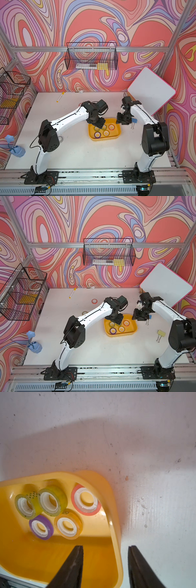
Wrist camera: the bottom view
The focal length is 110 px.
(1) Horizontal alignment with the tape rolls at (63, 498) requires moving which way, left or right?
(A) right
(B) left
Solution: (B) left
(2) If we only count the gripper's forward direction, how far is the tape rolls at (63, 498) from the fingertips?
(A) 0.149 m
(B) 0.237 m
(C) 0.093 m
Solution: (C) 0.093 m
